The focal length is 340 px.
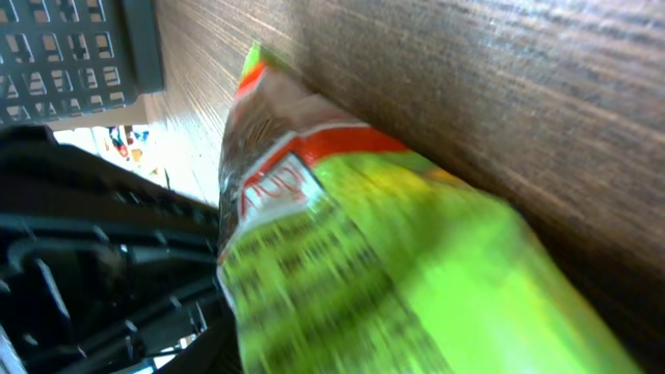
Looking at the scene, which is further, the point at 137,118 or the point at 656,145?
the point at 137,118

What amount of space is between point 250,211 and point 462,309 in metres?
0.047

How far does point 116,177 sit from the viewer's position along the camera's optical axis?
0.108m

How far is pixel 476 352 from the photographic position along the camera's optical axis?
5.0 centimetres

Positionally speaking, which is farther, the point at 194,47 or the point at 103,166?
the point at 194,47

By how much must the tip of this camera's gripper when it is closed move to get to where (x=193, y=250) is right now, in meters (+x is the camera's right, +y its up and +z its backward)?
(-0.042, 0.015, -0.010)

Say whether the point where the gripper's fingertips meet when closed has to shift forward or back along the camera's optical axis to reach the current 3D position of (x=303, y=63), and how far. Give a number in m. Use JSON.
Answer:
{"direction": "forward", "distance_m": 0.018}

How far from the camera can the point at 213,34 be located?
192 mm

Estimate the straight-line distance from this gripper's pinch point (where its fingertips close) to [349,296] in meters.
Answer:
0.040

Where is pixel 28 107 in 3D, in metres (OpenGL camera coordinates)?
(-0.301, 0.079, -0.334)

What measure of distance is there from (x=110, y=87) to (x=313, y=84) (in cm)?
36.3

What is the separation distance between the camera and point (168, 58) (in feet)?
1.093

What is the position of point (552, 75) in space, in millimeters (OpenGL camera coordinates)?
(34, 17, -51)

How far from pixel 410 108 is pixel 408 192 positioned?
24mm

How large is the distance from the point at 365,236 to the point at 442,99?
1.30 inches

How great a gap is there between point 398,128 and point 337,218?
0.101 feet

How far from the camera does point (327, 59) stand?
10.1 cm

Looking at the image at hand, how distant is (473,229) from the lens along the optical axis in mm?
57

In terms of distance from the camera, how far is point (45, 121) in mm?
350

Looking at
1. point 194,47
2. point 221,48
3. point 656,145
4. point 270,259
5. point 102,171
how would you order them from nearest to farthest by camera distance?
point 656,145 → point 270,259 → point 102,171 → point 221,48 → point 194,47

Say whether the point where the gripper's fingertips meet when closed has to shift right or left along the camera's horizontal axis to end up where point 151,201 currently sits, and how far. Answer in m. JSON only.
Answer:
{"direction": "left", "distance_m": 0.056}

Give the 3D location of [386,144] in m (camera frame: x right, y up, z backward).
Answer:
(0.013, 0.009, -0.078)

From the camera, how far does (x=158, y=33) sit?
35.5 centimetres

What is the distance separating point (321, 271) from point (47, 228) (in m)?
0.076

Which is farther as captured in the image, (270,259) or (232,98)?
(232,98)

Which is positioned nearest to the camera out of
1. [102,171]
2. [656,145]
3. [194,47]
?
[656,145]

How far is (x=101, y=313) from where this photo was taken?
110 mm
